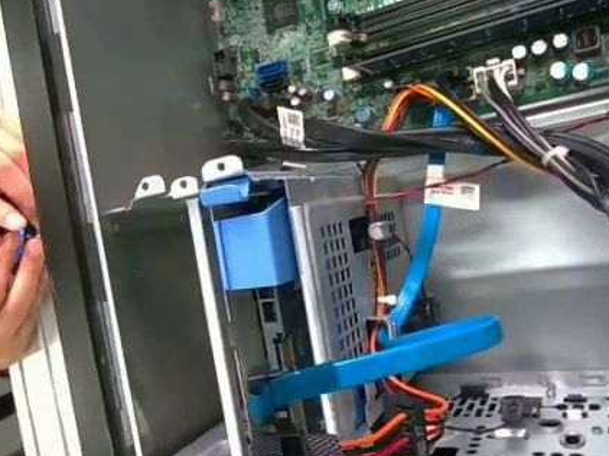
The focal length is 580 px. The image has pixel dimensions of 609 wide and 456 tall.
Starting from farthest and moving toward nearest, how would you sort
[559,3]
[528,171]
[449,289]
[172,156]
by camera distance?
[449,289] > [528,171] > [172,156] > [559,3]

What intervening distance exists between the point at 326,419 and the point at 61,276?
118 millimetres

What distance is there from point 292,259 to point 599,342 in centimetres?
18.9

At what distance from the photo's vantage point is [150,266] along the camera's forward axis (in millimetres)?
264

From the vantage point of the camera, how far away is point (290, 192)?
0.21m

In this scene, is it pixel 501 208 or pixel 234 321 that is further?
pixel 501 208

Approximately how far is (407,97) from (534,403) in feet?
0.54

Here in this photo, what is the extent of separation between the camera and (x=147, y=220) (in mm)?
258

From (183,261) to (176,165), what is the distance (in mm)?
52

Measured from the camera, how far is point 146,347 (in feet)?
0.80

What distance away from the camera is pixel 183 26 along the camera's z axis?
1.085 ft

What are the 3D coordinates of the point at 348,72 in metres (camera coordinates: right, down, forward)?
(0.023, -0.082, 0.306)

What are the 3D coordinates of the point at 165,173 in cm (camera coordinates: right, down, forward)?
(-6.9, -2.7, 28.0)

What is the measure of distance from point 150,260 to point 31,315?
0.26 m

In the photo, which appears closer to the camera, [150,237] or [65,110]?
[65,110]

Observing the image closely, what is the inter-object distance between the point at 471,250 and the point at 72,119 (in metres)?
0.22

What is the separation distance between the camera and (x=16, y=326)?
445 millimetres

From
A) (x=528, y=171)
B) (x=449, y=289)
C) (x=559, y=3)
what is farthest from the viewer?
(x=449, y=289)

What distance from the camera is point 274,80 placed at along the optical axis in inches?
13.42

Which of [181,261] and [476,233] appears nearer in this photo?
[181,261]

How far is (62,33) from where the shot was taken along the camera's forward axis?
220mm

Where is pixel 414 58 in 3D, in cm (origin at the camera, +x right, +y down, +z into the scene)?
(5.6, -8.7, 30.0)

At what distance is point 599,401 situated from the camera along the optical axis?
0.953ft
